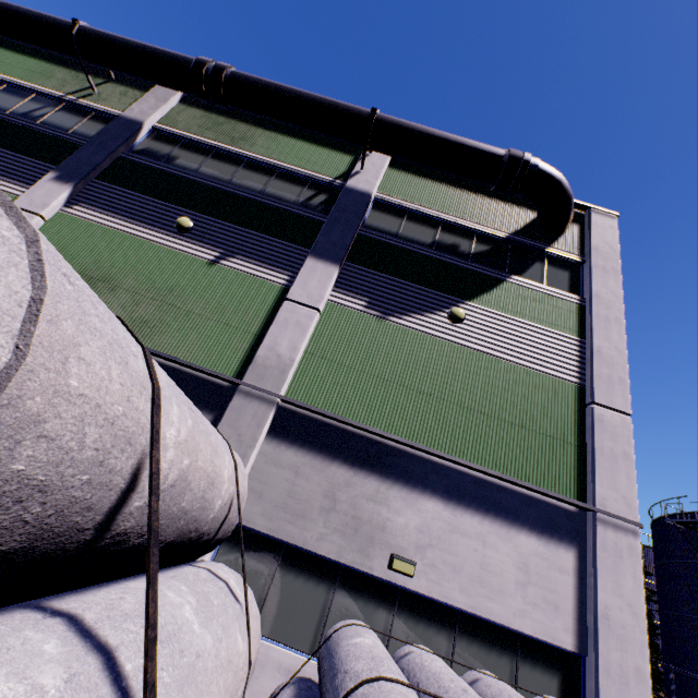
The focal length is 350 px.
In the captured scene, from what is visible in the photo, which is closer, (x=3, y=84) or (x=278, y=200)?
(x=278, y=200)

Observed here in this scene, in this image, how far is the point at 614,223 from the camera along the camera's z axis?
38.4 ft

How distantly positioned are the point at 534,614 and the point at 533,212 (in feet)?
37.3

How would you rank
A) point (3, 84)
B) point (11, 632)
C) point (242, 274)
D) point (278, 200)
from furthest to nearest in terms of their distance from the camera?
point (3, 84), point (278, 200), point (242, 274), point (11, 632)

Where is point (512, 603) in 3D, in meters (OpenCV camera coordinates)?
(3.05, 4.77, 6.54)

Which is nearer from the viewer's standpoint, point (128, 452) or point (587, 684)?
point (128, 452)

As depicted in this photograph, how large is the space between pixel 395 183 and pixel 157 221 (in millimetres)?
7543

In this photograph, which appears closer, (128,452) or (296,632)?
(128,452)

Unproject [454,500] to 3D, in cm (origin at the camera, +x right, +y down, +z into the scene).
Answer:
(220, 315, 729)

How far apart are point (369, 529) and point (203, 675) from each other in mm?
4580

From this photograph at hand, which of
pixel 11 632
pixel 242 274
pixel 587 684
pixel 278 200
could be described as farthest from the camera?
pixel 278 200

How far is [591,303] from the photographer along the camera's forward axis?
995 cm

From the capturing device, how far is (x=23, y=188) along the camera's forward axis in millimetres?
10047

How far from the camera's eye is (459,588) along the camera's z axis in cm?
657

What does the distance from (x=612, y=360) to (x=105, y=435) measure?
429 inches

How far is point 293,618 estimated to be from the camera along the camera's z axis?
620 cm

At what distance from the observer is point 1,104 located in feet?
38.9

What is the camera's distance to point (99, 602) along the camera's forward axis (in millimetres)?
2393

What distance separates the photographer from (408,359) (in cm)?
873

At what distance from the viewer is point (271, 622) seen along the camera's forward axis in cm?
615

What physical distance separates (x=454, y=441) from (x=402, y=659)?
4.00 meters

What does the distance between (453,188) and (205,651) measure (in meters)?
13.1

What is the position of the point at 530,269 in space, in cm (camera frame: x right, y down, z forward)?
(561, -244, 1078)
